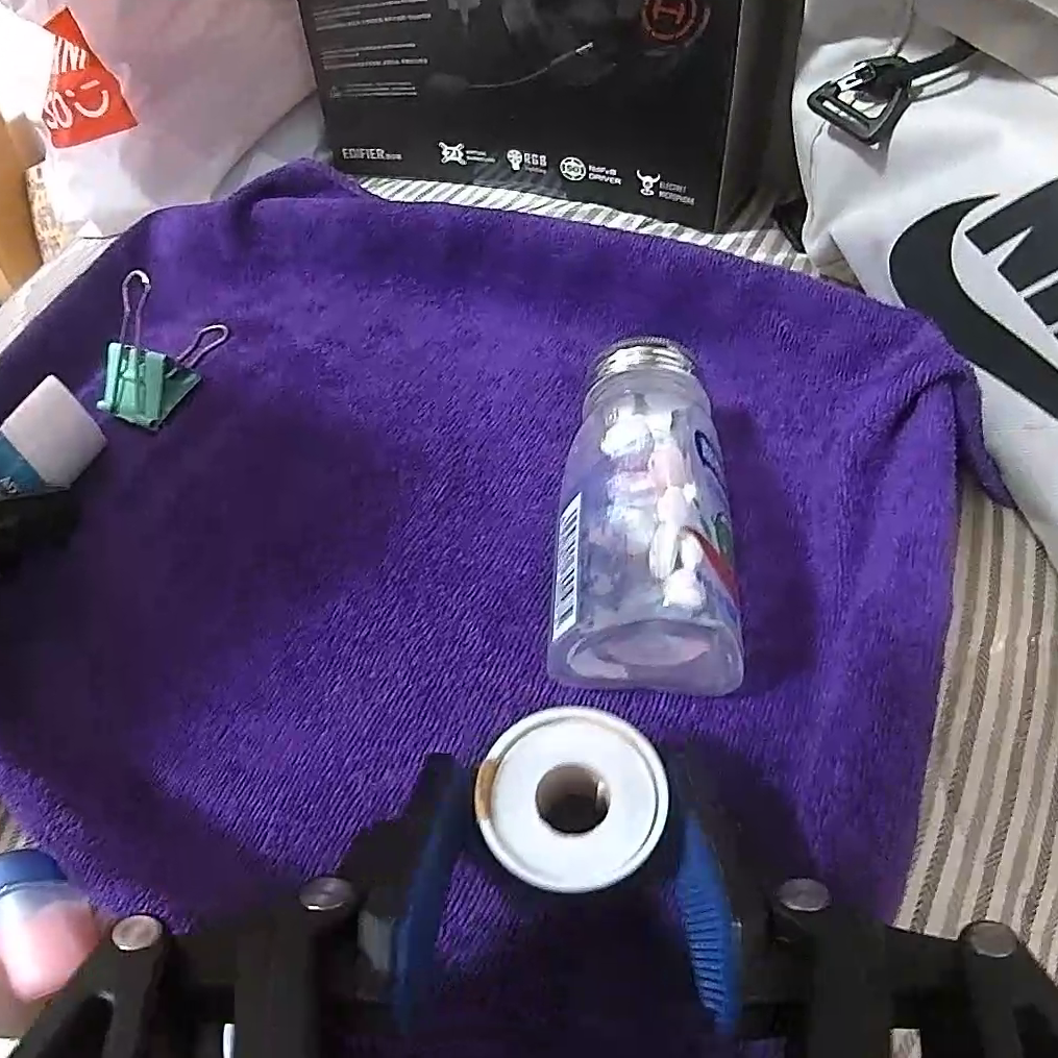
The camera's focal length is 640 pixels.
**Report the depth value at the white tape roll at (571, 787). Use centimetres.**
10.2 cm

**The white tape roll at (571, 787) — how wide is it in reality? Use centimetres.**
3.0 cm

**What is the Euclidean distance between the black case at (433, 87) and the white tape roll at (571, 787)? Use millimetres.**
291 mm

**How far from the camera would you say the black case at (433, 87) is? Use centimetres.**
21.2 cm

